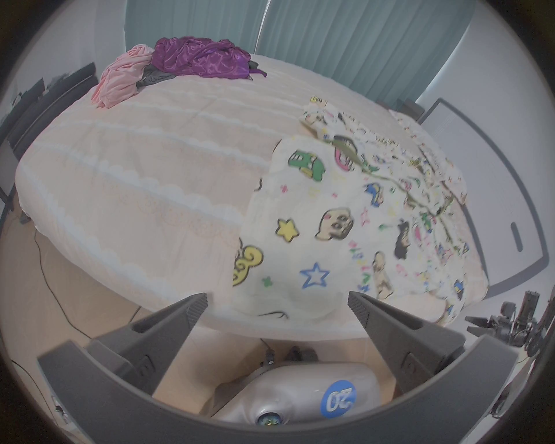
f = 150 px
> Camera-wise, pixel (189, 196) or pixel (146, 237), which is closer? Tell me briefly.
Closer: pixel (146, 237)
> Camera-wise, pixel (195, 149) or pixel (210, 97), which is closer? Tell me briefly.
Closer: pixel (195, 149)
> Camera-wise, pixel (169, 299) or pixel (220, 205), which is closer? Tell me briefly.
Closer: pixel (169, 299)
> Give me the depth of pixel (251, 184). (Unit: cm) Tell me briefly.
14.7 cm.
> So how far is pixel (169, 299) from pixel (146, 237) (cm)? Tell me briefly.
Somewhere around 5.3 cm.
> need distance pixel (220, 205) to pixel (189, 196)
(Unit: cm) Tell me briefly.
Straight line: 3.1 cm.
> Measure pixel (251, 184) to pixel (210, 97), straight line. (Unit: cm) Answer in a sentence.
I get 24.7 cm.
